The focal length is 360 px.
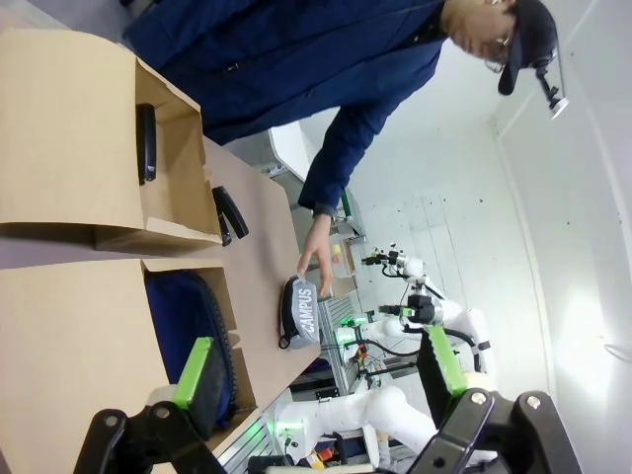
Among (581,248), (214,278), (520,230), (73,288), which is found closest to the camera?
(73,288)

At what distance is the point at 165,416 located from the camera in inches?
3.67

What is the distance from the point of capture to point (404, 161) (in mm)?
3770

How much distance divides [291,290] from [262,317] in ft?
0.528

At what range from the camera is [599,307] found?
2.167 metres

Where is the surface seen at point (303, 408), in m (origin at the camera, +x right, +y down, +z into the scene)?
(-0.040, 0.545, 1.091)

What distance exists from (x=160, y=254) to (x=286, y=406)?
822 millimetres

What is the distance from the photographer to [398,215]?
12.178 ft

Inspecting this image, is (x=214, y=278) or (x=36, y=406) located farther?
(x=214, y=278)

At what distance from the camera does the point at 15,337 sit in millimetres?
194

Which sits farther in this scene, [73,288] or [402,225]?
[402,225]

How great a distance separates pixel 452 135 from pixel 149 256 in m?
3.811

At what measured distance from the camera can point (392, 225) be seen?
3721 millimetres

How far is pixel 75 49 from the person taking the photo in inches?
11.44

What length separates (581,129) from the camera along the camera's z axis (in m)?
2.076

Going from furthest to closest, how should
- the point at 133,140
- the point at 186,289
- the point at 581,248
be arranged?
1. the point at 581,248
2. the point at 186,289
3. the point at 133,140

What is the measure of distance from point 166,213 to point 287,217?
69.1 centimetres

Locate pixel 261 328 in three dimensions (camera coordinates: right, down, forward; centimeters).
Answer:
(-12.2, 19.3, 78.0)

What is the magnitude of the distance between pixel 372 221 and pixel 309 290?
287.2 centimetres

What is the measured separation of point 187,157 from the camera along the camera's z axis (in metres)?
0.559

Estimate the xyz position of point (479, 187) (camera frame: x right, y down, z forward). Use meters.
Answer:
(1.734, -0.584, 3.500)

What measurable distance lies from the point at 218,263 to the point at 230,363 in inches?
5.74

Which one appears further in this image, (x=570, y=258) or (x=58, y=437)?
(x=570, y=258)
